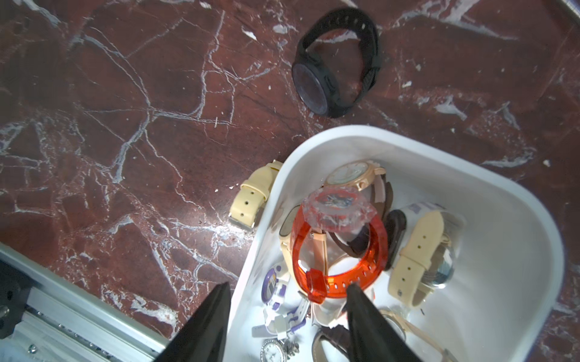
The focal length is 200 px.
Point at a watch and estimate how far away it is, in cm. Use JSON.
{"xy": [315, 80], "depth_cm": 14.1}
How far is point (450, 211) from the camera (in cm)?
15.2
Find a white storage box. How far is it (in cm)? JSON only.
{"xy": [484, 317], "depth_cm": 13.4}
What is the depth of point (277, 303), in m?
0.162
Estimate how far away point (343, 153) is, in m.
0.143
